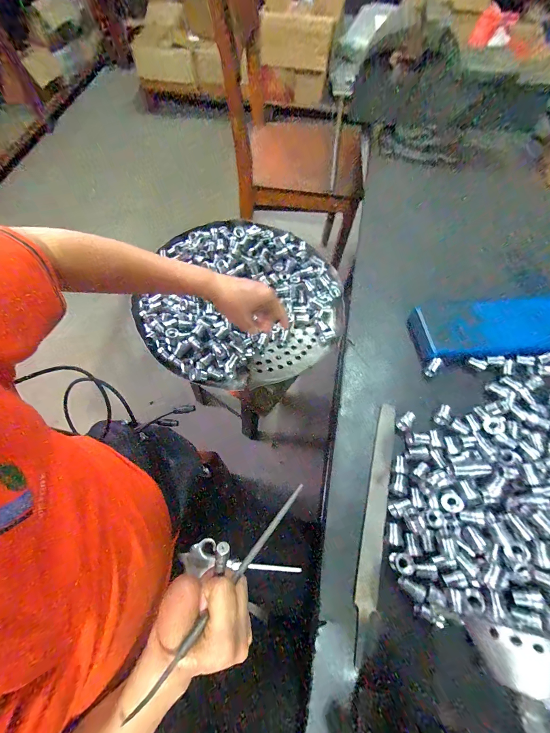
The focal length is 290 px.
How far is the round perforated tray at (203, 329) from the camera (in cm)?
53.8
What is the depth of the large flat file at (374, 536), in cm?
35.8
